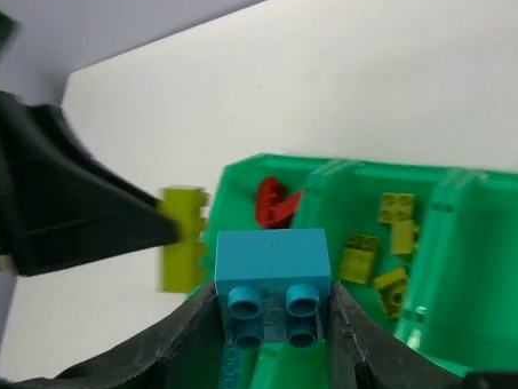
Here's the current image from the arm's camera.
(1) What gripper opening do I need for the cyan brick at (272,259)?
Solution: ~1.3 inches.
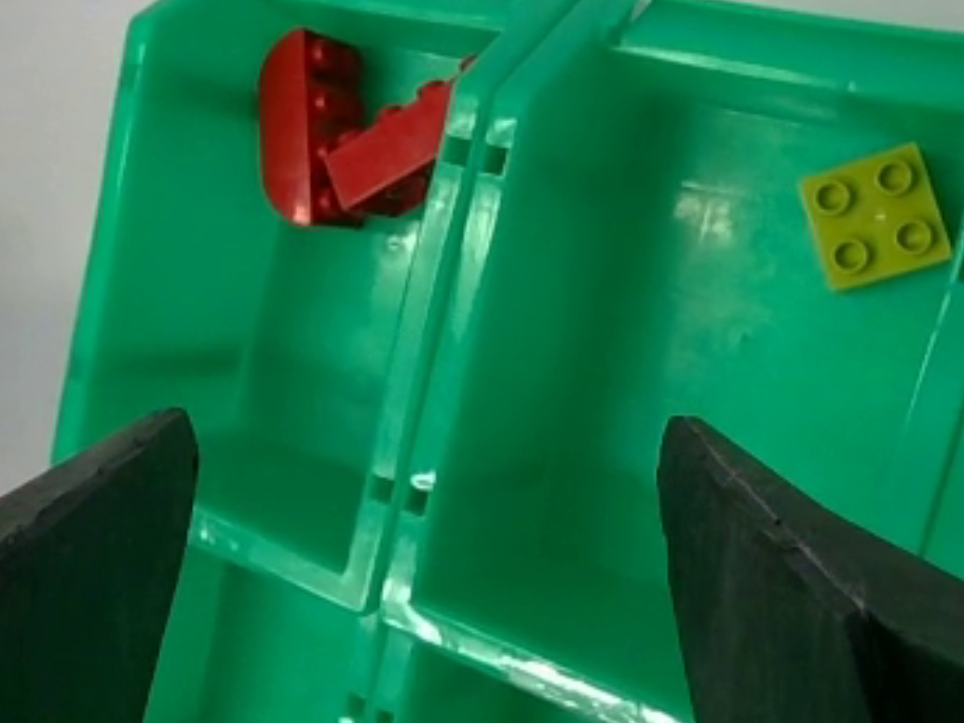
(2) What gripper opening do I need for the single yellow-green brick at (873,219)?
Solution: ~1.2 inches.
